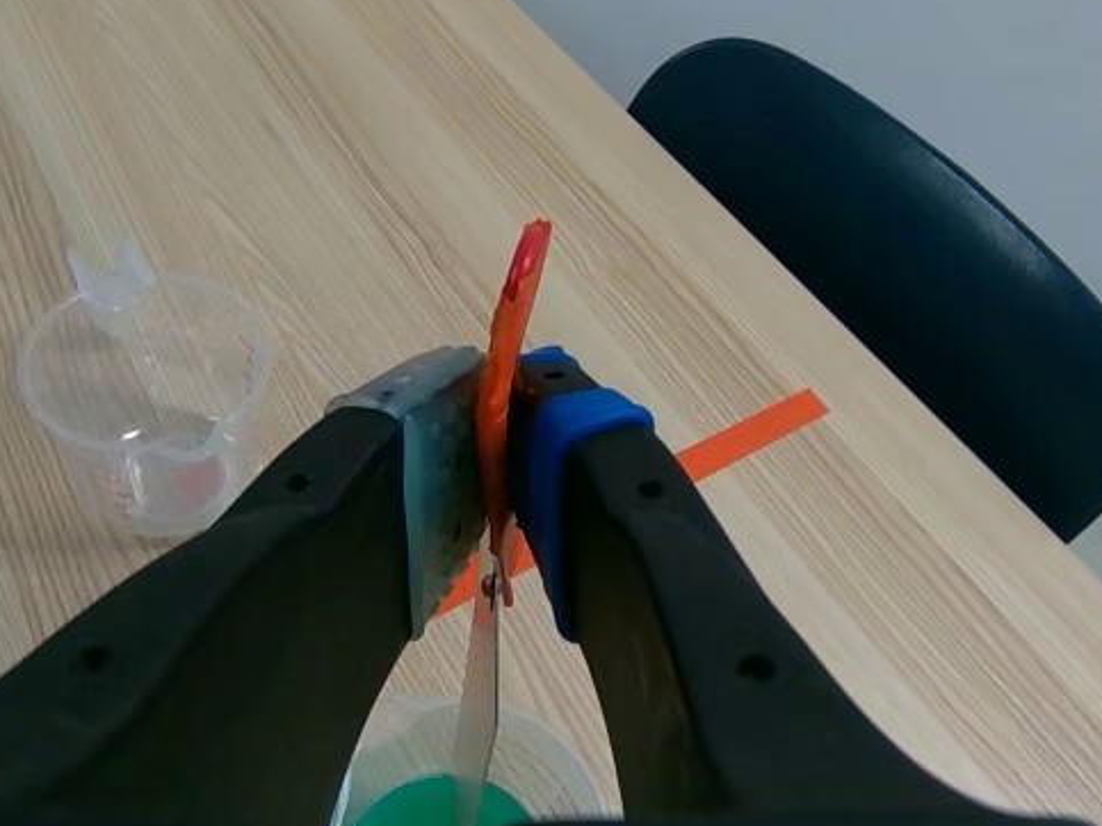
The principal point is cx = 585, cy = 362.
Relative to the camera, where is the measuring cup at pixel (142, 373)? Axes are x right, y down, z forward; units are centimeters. -22.3, 0.5, 44.9
